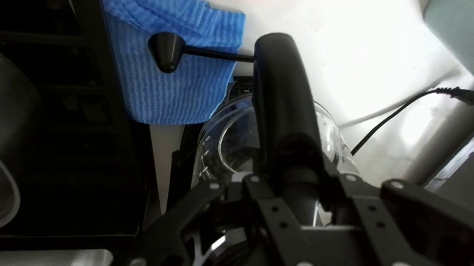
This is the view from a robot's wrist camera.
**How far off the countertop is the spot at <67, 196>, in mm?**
41 millimeters

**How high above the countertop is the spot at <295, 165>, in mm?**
177 millimeters

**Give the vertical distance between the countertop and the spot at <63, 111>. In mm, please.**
32 millimeters

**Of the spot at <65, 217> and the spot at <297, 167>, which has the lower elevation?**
the spot at <65, 217>

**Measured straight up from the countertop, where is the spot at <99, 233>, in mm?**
86 millimeters

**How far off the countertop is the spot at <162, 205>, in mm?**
0 millimeters

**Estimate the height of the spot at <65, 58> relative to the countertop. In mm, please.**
26 millimeters

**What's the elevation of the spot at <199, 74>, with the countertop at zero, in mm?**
17 millimeters

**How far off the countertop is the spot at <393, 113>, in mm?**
0 millimeters

